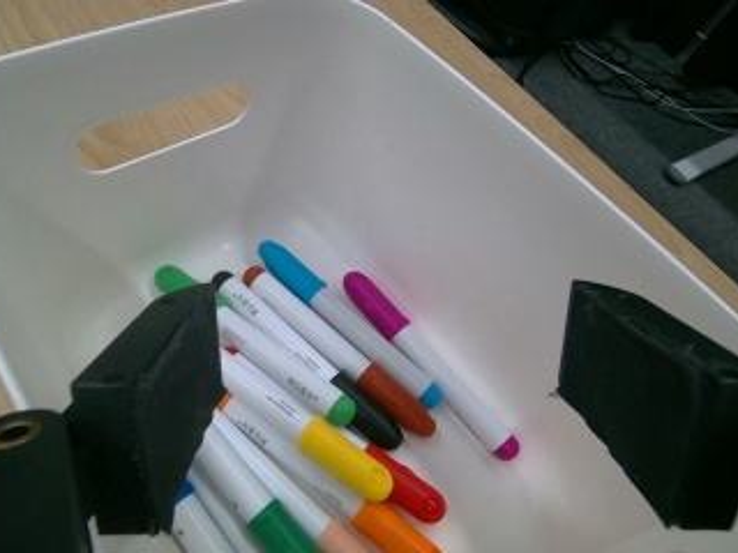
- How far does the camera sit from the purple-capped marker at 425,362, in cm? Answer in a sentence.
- The distance between the lens and the purple-capped marker at 425,362 is 28.1 centimeters.
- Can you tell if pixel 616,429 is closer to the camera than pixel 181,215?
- yes
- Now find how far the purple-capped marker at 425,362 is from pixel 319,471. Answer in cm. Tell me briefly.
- Straight-line distance, pixel 319,471 to the purple-capped marker at 425,362: 8.3 centimeters.
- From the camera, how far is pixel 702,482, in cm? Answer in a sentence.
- The estimated depth of pixel 702,482 from the camera is 7.0 centimeters.
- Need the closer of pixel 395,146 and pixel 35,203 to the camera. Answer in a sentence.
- Of pixel 395,146 and pixel 35,203, the shallower in depth is pixel 35,203.
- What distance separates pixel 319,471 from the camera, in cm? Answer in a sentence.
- The photo places pixel 319,471 at a depth of 24.0 centimeters.
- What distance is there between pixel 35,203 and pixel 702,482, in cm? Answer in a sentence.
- Going straight from pixel 35,203 to pixel 702,482 covers 22.5 centimeters.
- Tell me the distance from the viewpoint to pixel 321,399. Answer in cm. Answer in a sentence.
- Looking through the camera, pixel 321,399 is about 25.0 centimeters away.
